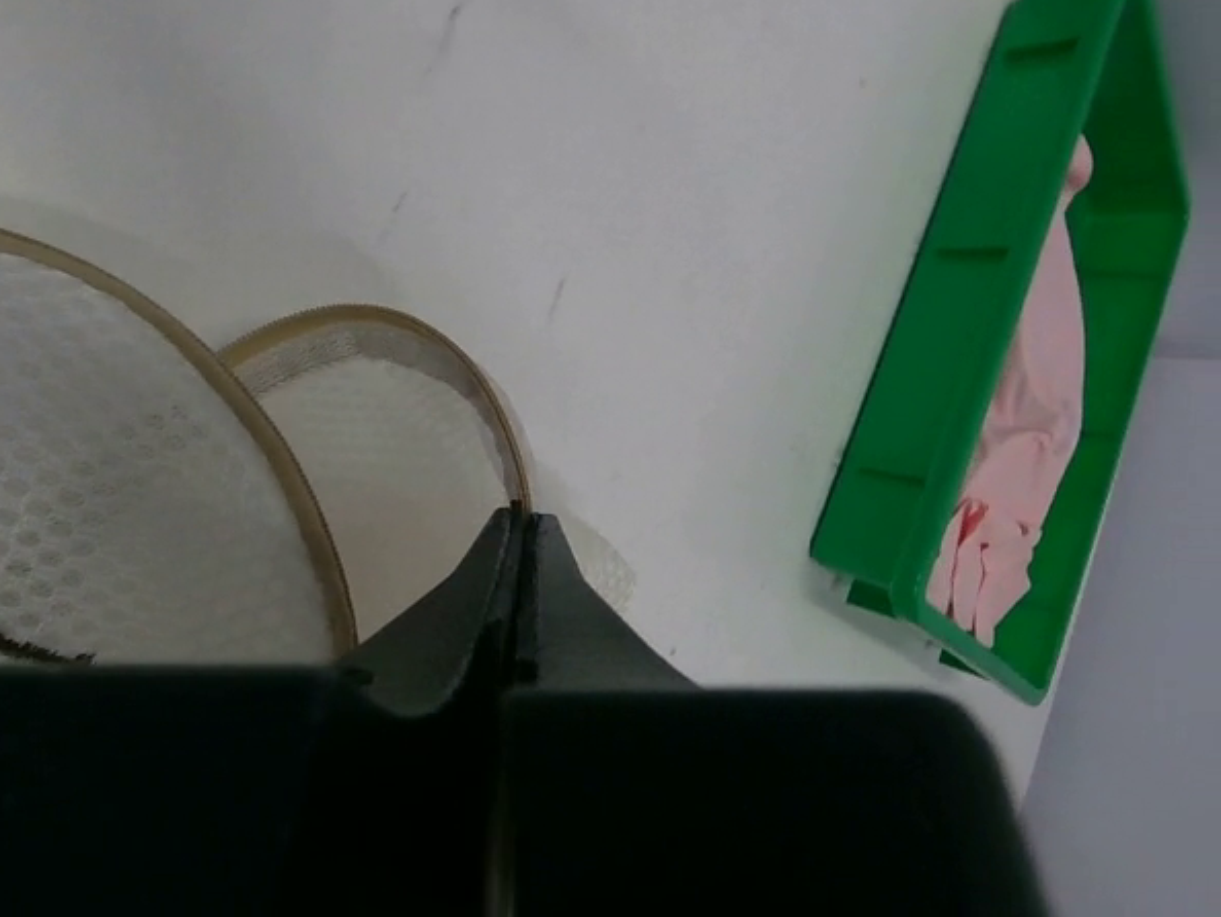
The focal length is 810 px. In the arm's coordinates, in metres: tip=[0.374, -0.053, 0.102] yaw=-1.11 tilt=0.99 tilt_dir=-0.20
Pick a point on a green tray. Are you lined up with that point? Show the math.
Green tray: at (1071, 70)
Where the gripper would land if it went straight down: (303, 454)
Gap right in the picture ≈ 0.384 m
Gap up in the picture ≈ 0.160 m
Picture right, in the arm's axes = (cos(yaw), sin(yaw)) = (cos(-1.11), sin(-1.11)) = (0.445, -0.896)
Picture up, in the arm's axes = (-sin(yaw), cos(yaw)) = (0.896, 0.445)
Move = gap right × picture right + gap up × picture up = 0.384 × (0.445, -0.896) + 0.160 × (0.896, 0.445) = (0.314, -0.273) m
Target = tip + move = (0.374, -0.053) + (0.314, -0.273) = (0.688, -0.326) m
Length of the move = √(0.314² + (-0.273)²) = 0.416 m
Lined up (within 0.02 m)? 0.416 ≥ 0.02, so no
